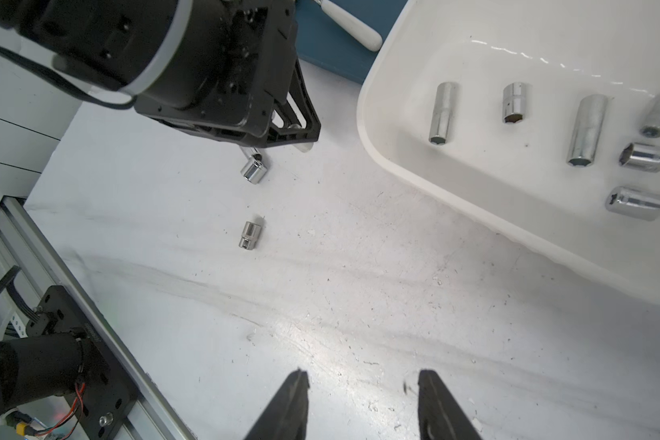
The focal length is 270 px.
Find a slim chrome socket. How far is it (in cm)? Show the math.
Position in the image: (593, 107)
Endpoints: (578, 166), (595, 94)
Size in the image = √((595 − 578)² + (166 − 94)²) = 74 px
Physical size ≈ 5.4 cm
Depth = focal length × physical size / size in the image = 270 × 5.4 / 74 = 19.7 cm
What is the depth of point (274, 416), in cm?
7.2
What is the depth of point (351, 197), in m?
0.26
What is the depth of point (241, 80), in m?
0.12
